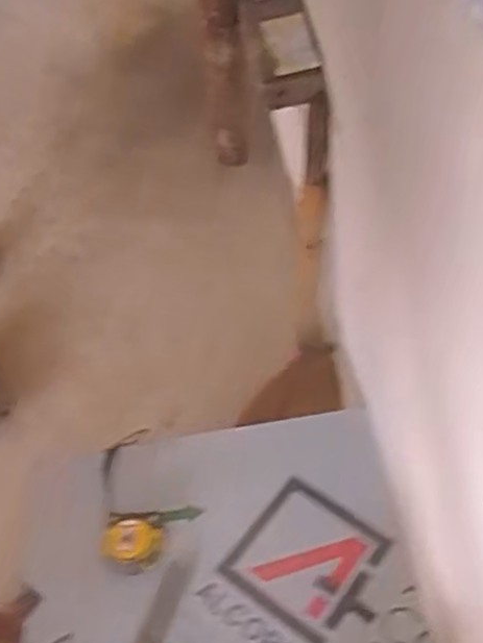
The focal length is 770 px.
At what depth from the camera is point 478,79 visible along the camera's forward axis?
1.157ft

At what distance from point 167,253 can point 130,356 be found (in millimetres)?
229

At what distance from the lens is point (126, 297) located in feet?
5.203

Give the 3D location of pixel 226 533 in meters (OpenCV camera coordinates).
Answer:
(-0.017, 0.249, 0.915)

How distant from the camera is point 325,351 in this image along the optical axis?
4.265 ft

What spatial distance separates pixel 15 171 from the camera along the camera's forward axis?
6.074ft

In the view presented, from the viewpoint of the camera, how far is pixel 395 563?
866mm

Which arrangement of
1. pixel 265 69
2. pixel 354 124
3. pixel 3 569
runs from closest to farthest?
1. pixel 354 124
2. pixel 265 69
3. pixel 3 569

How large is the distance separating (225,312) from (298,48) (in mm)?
760

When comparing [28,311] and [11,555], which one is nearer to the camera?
[11,555]

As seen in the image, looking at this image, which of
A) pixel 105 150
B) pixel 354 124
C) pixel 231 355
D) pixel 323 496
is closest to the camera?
pixel 354 124

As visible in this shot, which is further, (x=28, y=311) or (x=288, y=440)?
(x=28, y=311)

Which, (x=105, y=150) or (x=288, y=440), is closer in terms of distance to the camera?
(x=288, y=440)

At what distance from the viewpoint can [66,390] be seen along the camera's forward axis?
150.9 cm

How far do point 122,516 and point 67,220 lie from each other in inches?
34.87

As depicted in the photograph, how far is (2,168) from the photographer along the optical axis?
1.837m

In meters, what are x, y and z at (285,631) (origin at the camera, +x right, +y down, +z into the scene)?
(0.048, 0.336, 0.841)

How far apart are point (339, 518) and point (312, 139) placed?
1.455 feet

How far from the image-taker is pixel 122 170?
1748mm

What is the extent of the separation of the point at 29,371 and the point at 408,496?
910 mm

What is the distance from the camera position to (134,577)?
2.946 feet

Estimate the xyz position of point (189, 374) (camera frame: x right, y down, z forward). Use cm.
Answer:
(-10.0, 10.2, 149.1)

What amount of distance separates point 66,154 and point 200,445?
106.6cm
